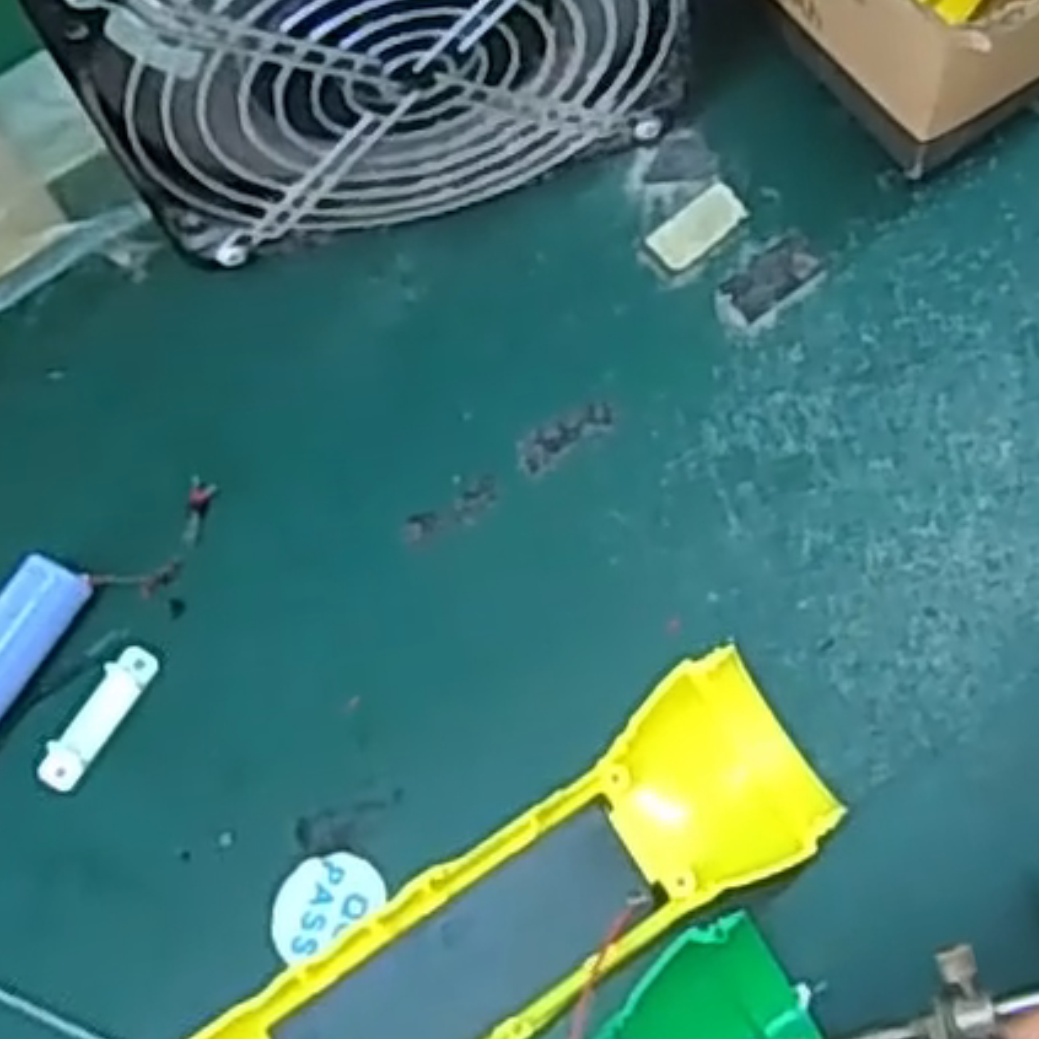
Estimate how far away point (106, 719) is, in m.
0.394
